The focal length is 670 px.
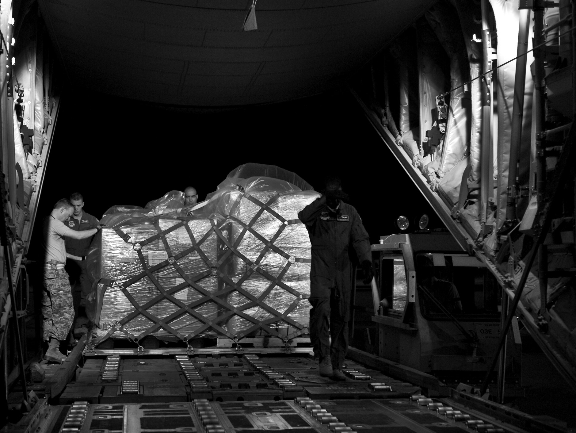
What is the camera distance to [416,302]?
6337mm

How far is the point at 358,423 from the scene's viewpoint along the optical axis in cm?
396

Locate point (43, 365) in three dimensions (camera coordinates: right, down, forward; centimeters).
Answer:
(-235, 143, 648)

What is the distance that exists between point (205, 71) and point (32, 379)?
163 inches

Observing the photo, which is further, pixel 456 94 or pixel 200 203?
pixel 200 203

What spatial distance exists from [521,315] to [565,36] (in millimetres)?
1730

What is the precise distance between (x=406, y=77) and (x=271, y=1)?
2.09 metres

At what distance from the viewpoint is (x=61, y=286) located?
7174 mm

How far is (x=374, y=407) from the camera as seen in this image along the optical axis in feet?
14.6

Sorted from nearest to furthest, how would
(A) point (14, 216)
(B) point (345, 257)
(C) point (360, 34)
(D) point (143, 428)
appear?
(D) point (143, 428) → (A) point (14, 216) → (B) point (345, 257) → (C) point (360, 34)

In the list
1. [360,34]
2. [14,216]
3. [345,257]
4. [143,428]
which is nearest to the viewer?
[143,428]

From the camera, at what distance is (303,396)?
190 inches

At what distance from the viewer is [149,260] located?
7240mm

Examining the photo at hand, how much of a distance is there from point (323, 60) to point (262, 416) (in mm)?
4776

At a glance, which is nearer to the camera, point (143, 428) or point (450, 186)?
point (143, 428)

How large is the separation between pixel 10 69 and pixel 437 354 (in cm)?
427

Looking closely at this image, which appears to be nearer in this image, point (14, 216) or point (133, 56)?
point (14, 216)

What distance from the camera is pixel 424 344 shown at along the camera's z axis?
6.16 meters

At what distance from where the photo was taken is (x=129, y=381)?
5192mm

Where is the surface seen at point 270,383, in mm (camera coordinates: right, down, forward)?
(-140, 1317, 5326)

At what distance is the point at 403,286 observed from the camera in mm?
6982

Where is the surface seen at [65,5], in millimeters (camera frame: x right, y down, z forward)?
(-1944, -1846, 5908)

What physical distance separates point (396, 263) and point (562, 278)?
3.11 metres
